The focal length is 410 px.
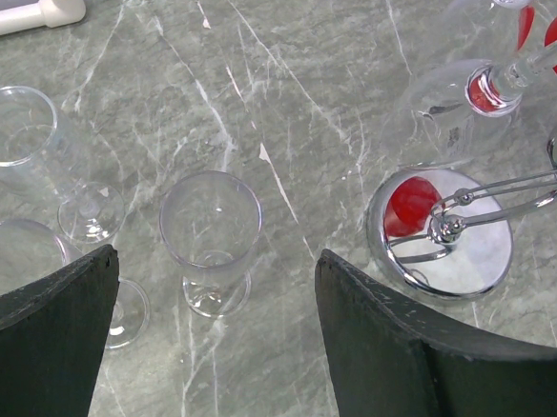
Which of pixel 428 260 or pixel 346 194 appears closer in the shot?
pixel 428 260

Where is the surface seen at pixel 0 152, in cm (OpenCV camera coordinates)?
(-18.0, -3.6, 24.7)

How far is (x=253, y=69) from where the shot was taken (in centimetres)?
49.7

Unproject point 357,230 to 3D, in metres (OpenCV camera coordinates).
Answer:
(0.081, 0.023, 0.444)

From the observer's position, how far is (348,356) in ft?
0.362

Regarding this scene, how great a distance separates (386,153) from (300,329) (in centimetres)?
22.1

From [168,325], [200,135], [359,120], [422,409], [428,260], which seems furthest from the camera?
[359,120]

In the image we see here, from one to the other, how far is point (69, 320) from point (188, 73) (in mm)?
432

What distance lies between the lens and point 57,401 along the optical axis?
9.3cm

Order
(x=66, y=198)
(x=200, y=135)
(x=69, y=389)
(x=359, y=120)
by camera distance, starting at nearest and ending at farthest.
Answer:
(x=69, y=389)
(x=66, y=198)
(x=200, y=135)
(x=359, y=120)

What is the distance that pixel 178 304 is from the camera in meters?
0.393

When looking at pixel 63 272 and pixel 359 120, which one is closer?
pixel 63 272

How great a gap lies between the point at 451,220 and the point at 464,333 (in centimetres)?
37.1

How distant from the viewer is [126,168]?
1.417 feet

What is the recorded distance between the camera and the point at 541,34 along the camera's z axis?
573mm

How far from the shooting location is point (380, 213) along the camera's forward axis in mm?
438

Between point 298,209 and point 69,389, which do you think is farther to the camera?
point 298,209

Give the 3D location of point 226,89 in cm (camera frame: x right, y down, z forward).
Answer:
(-6.2, -14.0, 48.2)

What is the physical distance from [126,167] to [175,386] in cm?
22.9

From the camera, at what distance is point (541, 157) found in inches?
19.97

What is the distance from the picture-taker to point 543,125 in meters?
0.523

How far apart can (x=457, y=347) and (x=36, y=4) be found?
56.5cm

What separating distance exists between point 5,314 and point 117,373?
1.076 ft
